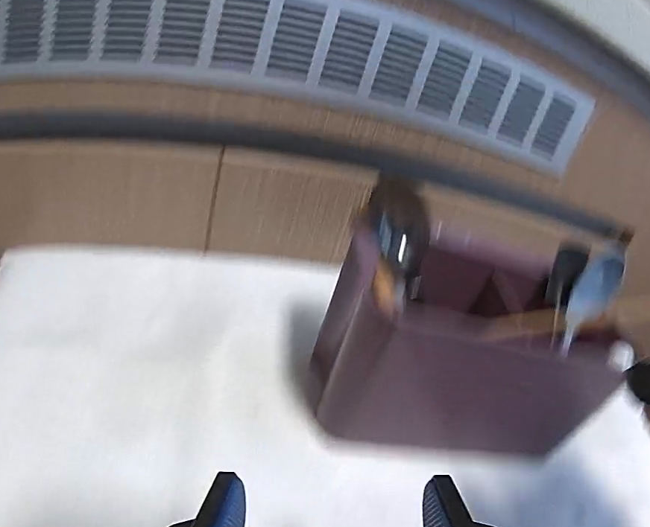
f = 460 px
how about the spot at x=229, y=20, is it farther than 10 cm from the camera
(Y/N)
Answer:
Y
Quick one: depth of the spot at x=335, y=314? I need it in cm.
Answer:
25.7 cm
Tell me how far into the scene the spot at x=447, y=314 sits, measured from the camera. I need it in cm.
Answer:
27.1 cm
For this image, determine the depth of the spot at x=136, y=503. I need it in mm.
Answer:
182 mm
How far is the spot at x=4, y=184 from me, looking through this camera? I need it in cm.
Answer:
28.5 cm
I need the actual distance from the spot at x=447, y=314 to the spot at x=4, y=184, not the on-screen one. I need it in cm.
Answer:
33.2 cm
